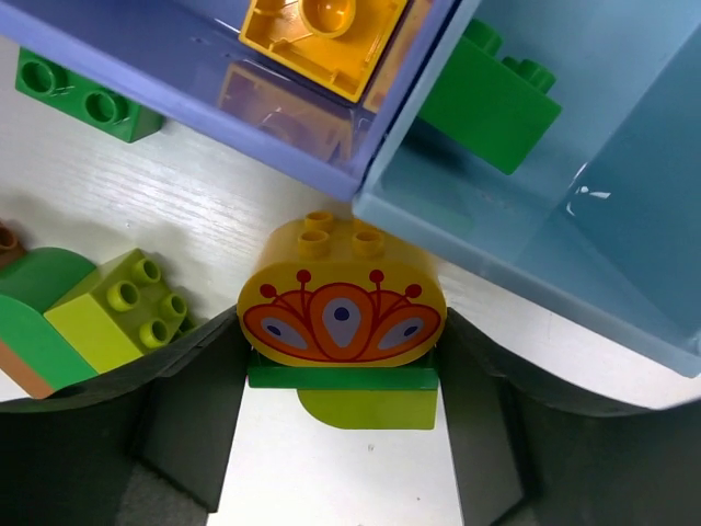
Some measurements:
The depth of pixel (518, 305) is 16.2 centimetres.
Out of pixel (543, 25) and pixel (492, 378), closest to the camera is pixel (492, 378).
The estimated distance from pixel (225, 384) to pixel (492, 378) is 7.2 centimetres.
The distance of pixel (459, 233) from pixel (606, 235) is about 7.0 centimetres.
The camera is separated from pixel (437, 217) by 6.9 centimetres.
The range from the camera to pixel (459, 233) is 6.8 centimetres.
